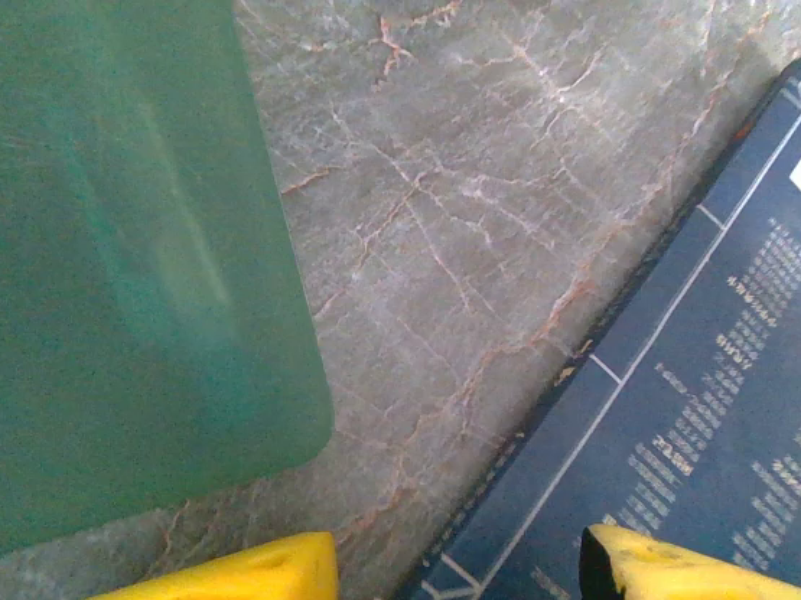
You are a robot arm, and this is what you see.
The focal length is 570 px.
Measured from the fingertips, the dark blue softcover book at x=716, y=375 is 7cm away.
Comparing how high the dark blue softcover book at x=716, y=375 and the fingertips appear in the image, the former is higher.
